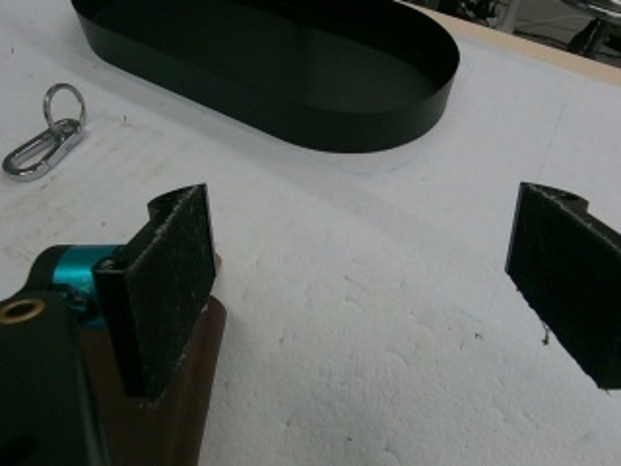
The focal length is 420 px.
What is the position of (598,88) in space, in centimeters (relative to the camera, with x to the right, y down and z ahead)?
(22.3, -11.2, 31.5)

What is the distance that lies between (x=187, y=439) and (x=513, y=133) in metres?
0.260

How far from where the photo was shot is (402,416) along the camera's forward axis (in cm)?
16.1

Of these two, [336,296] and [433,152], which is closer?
[336,296]

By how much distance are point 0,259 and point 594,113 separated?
1.230 feet

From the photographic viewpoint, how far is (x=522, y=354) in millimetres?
176

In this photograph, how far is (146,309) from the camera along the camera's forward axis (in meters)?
0.075

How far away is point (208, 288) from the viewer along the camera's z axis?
103 mm

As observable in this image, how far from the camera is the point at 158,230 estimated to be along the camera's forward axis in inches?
3.22

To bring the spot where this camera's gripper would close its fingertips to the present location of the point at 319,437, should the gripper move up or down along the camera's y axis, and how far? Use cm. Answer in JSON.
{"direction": "down", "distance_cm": 7.0}

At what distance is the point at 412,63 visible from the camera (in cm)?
32.0

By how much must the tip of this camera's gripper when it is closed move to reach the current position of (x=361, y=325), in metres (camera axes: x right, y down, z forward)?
(0.009, 0.034, 0.073)

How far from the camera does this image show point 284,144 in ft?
0.856

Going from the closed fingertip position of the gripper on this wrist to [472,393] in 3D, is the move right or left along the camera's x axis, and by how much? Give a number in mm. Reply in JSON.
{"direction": "right", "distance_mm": 51}

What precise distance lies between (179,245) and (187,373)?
85 millimetres

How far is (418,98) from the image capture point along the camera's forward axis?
294mm

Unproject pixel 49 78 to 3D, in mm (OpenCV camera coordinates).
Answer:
(-179, -106, 295)

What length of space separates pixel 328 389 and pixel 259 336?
3.7 cm

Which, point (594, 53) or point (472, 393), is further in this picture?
point (594, 53)

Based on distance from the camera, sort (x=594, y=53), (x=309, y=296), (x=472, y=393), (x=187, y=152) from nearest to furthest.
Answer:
(x=472, y=393) → (x=309, y=296) → (x=187, y=152) → (x=594, y=53)

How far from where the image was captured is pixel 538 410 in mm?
161

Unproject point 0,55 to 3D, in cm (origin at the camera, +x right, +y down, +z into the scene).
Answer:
(-22.2, -12.8, 31.0)

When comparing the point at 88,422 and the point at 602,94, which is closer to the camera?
the point at 88,422

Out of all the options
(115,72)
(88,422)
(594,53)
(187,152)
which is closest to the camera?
(88,422)

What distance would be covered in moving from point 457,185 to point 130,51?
23.1cm

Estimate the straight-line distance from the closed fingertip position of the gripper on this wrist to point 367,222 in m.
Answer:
0.113

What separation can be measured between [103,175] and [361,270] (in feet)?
0.503
